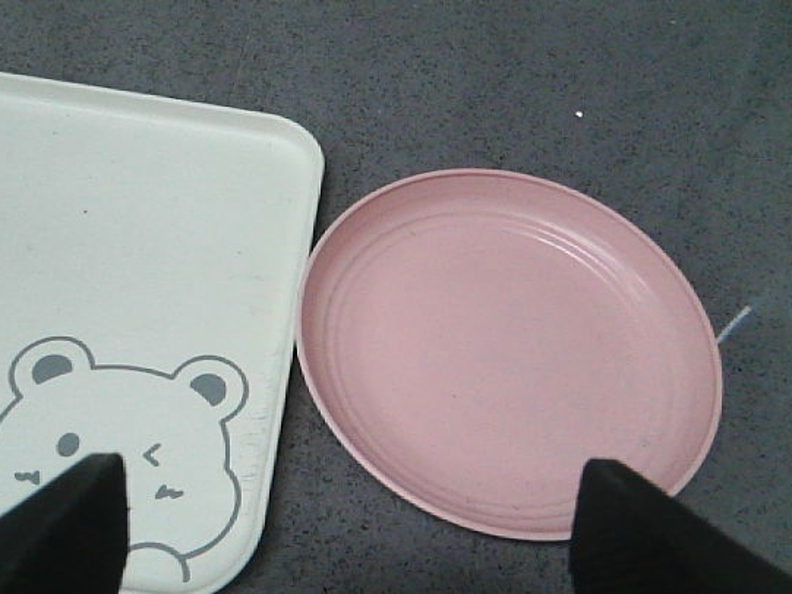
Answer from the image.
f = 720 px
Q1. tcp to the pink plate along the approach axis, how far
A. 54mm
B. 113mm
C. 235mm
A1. C

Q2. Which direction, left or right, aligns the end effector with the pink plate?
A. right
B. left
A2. A

